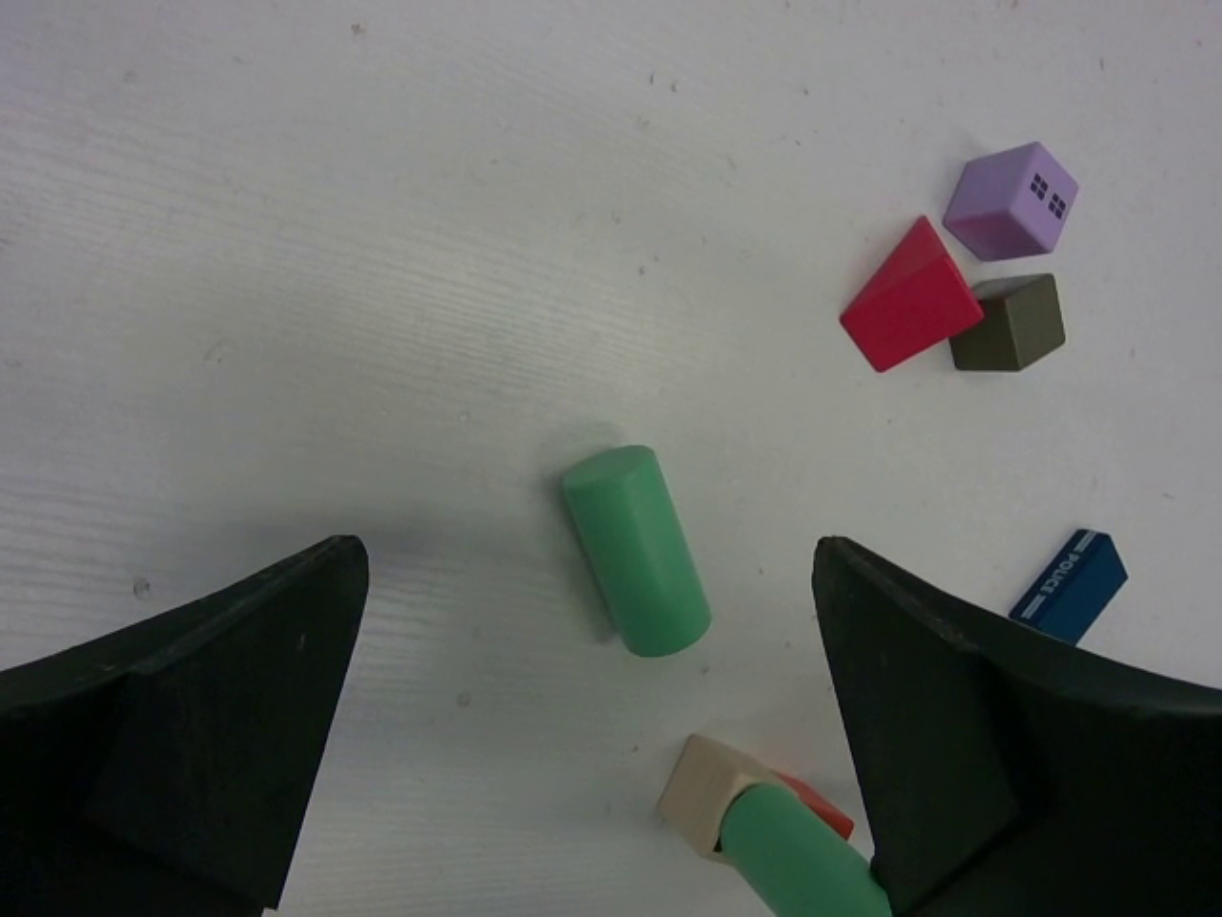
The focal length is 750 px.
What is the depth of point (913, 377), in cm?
29.0
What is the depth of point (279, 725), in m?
0.11
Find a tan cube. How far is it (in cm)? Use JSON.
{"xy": [715, 772], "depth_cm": 24.6}
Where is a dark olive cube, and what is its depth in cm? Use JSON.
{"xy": [1020, 329], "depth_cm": 27.3}
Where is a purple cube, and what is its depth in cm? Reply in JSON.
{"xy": [1012, 201], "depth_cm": 26.3}
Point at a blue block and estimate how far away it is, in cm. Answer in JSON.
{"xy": [1075, 587], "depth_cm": 32.9}
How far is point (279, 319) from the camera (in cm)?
18.9
